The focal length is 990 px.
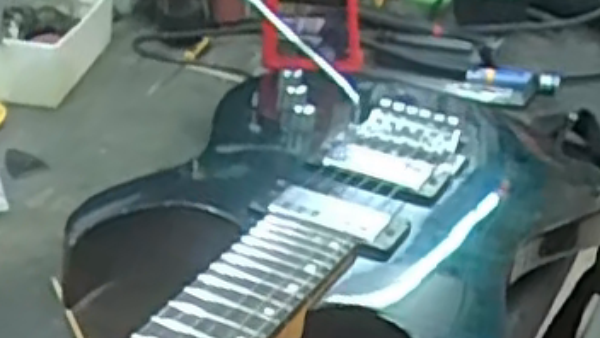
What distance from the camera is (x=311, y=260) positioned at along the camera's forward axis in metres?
0.54

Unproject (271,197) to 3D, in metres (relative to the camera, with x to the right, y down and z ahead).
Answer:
(-0.017, 0.017, 0.609)

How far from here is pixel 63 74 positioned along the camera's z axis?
2.738ft

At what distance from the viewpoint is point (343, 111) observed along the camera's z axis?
0.74 m

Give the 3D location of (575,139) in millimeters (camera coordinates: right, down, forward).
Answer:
(239, -26, 862)

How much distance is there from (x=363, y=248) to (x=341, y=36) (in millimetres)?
437

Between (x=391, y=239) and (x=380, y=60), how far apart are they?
44.3 cm

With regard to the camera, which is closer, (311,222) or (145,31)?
(311,222)

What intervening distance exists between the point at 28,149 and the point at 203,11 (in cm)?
31.2

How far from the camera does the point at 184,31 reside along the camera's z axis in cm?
103.4

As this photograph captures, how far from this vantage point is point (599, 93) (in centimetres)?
105.0

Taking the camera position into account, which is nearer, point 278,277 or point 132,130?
point 278,277

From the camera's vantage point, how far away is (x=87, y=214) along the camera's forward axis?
0.57 meters

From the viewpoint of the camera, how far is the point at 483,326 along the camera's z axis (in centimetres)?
64.4

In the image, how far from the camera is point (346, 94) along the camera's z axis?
2.424 ft

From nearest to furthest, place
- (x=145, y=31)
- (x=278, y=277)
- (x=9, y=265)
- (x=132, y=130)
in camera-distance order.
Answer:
(x=278, y=277) → (x=9, y=265) → (x=132, y=130) → (x=145, y=31)

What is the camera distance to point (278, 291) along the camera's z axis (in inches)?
19.90

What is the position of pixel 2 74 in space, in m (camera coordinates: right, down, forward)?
(-0.259, -0.082, 0.853)

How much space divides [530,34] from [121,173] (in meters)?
0.56

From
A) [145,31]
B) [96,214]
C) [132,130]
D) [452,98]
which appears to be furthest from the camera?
[145,31]

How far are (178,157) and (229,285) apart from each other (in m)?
0.29

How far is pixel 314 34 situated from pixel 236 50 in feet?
0.36
